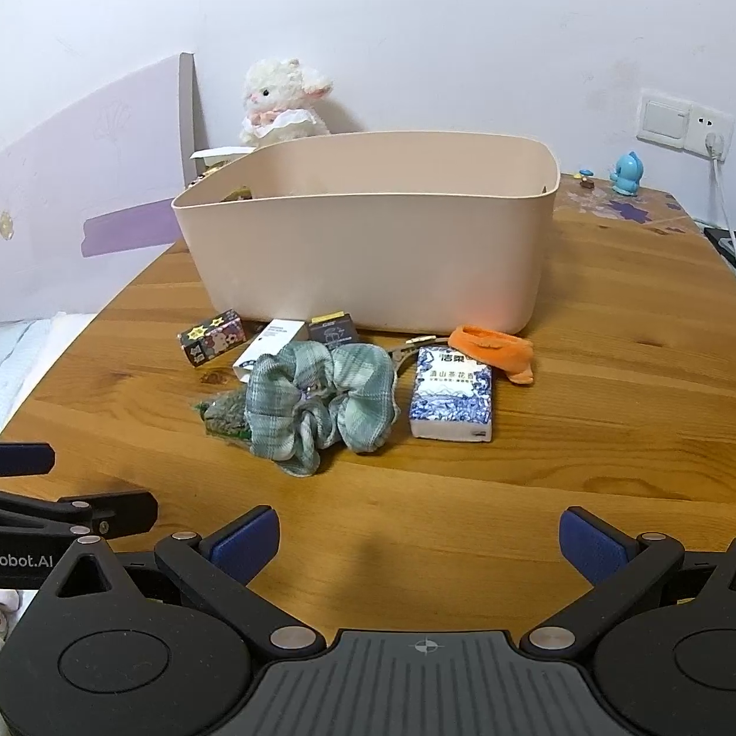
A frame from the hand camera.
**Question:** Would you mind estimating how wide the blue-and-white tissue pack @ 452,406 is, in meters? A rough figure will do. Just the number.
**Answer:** 0.05

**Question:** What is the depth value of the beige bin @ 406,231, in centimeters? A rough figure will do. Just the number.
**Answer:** 26

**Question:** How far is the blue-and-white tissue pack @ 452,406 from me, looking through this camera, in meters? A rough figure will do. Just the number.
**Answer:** 0.25

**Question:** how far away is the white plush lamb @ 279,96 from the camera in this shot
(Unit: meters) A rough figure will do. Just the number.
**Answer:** 0.52

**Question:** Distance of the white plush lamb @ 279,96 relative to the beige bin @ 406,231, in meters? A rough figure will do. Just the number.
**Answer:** 0.51

